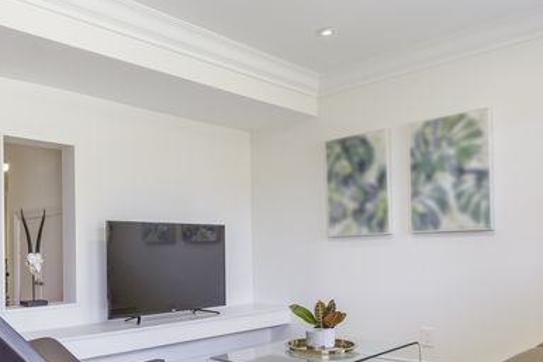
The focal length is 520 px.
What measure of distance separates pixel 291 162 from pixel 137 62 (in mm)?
2041

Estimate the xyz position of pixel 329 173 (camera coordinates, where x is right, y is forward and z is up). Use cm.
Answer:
(48, 469, 4)

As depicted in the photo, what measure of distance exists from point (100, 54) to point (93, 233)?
1374mm

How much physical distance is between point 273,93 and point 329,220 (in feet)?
3.87

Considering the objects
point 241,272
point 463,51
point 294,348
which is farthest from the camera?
point 241,272

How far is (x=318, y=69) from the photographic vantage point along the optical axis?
4655 mm

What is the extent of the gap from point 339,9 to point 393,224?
1690 millimetres

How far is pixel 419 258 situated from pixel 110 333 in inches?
95.0

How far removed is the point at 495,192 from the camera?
391cm

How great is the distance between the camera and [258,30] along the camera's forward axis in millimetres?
3793

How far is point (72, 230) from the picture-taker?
3728 mm

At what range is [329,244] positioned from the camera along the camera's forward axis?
465 centimetres

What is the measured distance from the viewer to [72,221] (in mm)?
3739

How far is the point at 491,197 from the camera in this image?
3899mm

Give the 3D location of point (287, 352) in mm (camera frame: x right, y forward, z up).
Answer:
(88, 2907, -989)

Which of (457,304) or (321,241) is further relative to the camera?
(321,241)

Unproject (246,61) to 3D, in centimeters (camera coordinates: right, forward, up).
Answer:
(-22, 413, 89)

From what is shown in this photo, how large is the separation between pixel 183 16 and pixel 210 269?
81.2 inches

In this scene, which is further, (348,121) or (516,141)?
(348,121)

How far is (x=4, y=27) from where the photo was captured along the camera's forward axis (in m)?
2.69

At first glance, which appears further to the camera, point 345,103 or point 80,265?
point 345,103

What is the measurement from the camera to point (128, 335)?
3458 mm

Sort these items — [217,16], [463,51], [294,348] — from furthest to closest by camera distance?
[463,51] > [217,16] > [294,348]
